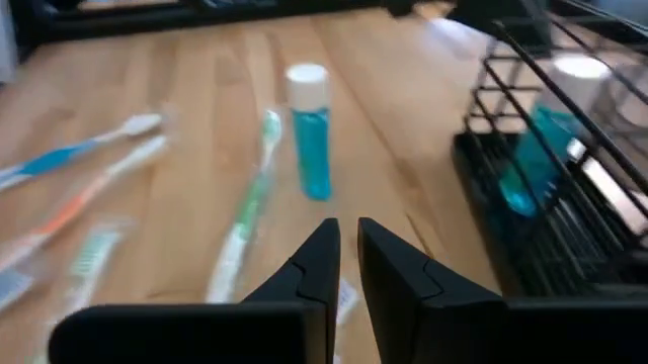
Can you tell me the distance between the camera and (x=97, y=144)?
0.277 m

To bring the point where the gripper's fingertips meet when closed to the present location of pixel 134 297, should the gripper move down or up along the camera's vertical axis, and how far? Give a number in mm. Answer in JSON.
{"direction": "down", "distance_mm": 47}

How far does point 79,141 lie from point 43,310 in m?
0.166

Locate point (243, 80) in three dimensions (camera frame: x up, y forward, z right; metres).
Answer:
(0.108, 0.361, -0.086)

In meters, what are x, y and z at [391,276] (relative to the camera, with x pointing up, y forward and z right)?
(-0.021, 0.073, 0.015)

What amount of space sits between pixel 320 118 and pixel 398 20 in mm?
356

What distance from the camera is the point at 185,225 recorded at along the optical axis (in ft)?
0.713

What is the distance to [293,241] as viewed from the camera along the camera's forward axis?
8.17 inches

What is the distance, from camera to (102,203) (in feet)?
0.761

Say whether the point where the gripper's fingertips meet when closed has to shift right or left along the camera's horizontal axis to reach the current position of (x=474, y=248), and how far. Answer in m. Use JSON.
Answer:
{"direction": "right", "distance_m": 0.082}

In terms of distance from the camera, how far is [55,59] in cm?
41.5

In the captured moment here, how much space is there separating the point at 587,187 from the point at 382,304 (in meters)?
0.224

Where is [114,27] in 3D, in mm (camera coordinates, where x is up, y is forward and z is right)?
(212, 458, -291)

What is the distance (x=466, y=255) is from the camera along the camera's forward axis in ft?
0.644

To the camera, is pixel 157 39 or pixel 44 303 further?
pixel 157 39

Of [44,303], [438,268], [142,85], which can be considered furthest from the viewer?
[142,85]

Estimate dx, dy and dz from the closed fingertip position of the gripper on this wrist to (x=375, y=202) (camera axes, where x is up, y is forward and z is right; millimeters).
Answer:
(2, 120, 26)

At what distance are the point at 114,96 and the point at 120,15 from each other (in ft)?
0.697

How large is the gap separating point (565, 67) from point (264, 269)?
186mm

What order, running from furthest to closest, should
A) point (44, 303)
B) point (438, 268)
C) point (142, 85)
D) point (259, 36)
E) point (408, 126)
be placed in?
point (259, 36) → point (142, 85) → point (408, 126) → point (44, 303) → point (438, 268)

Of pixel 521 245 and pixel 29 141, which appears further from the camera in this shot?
pixel 29 141

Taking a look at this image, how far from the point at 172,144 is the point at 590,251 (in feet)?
1.005

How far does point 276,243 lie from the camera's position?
207mm

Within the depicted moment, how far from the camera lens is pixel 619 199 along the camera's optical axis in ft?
0.730

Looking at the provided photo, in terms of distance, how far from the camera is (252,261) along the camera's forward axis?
197 millimetres

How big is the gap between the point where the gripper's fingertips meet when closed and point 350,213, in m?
0.114

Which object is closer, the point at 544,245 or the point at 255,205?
the point at 544,245
